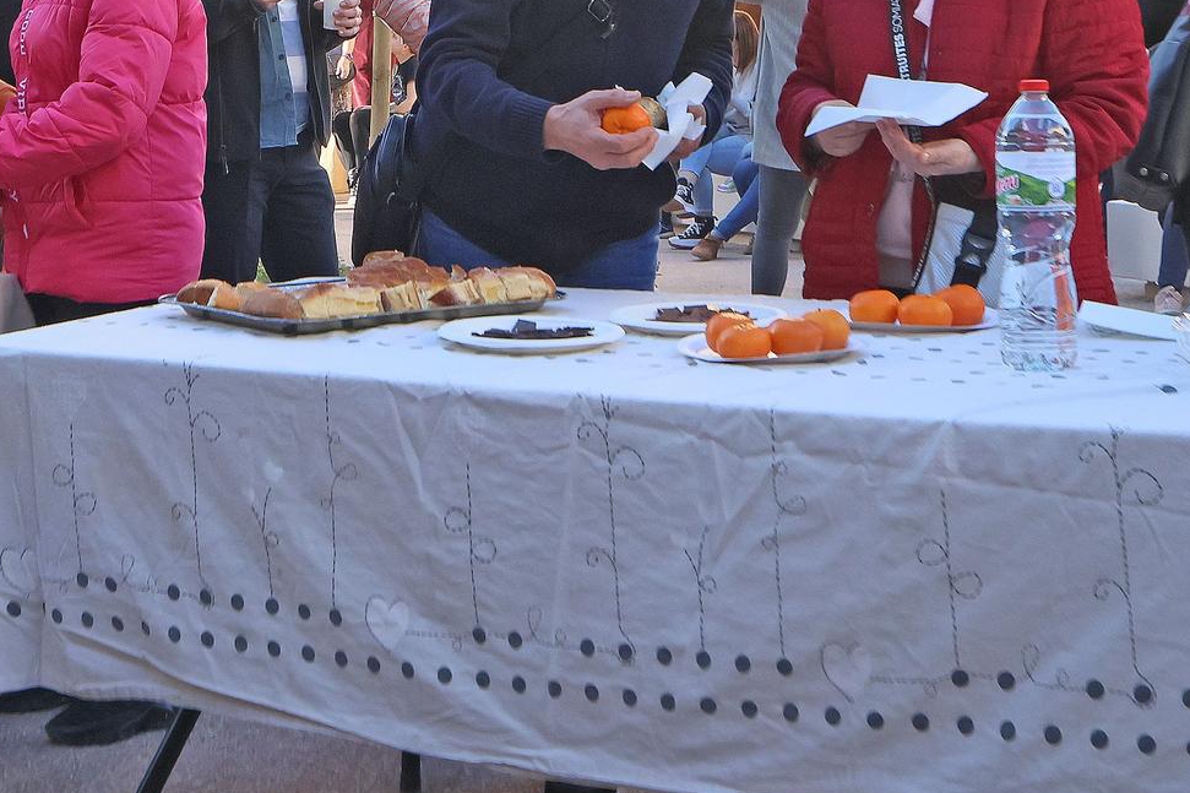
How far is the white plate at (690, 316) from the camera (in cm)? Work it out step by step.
Edges: (610, 319), (751, 310)
Physical size ≈ 19.9 cm
Size in the image = √((751 − 610)² + (319 − 310)²) = 141 px
Focal length ≈ 2120 px
Distance = focal length × physical size ÷ size in the image = 2120 × 19.9 ÷ 141 = 299.2 cm
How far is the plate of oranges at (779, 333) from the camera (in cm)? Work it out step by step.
Edges: (686, 339), (851, 334)
Physical size ≈ 20.6 cm
Size in the image = √((851 − 686)² + (339 − 334)²) = 165 px
Distance = focal length × physical size ÷ size in the image = 2120 × 20.6 ÷ 165 = 264.7 cm
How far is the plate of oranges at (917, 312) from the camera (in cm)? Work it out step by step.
Edges: (846, 313), (987, 306)
Physical size ≈ 19.2 cm
Size in the image = √((987 − 846)² + (313 − 306)²) = 141 px
Distance = focal length × physical size ÷ size in the image = 2120 × 19.2 ÷ 141 = 288.7 cm
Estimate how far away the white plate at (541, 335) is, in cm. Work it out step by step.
Edges: (438, 335), (622, 335)
Physical size ≈ 24.1 cm
Size in the image = 622 − 438 = 184 px
Distance = focal length × physical size ÷ size in the image = 2120 × 24.1 ÷ 184 = 277.7 cm
